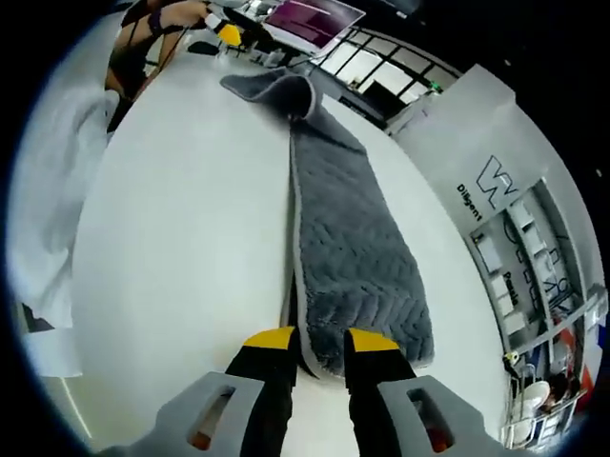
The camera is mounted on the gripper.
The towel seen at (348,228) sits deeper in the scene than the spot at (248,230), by 2.2 inches.
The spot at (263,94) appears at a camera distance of 10.4 inches.
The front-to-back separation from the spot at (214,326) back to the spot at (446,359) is 4.6 inches.
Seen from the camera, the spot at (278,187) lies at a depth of 7.6 inches.
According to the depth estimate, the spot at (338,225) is 7.8 inches from the camera.
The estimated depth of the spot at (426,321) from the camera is 7.1 inches.
